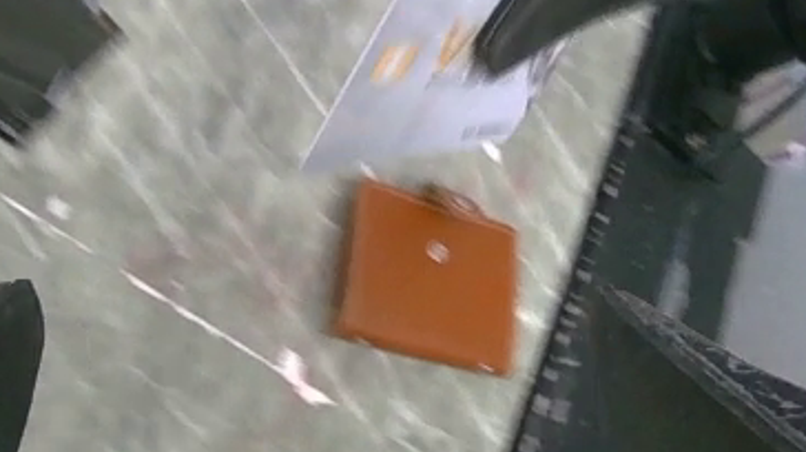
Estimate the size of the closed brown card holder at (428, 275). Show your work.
Actual size: about 8.9 cm
Edges: (418, 357), (449, 189)
Apparent size = sqrt((449 - 418)^2 + (357 - 189)^2) = 171 px
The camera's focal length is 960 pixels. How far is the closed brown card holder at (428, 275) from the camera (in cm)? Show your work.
Depth = focal length * actual size / apparent size = 960 * 8.9 / 171 = 50.0 cm
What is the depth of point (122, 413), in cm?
39.5
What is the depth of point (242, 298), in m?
0.43
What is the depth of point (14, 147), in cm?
39.6
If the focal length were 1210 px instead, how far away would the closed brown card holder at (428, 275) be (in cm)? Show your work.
Depth = focal length * actual size / apparent size = 1210 * 8.9 / 171 = 63.0 cm
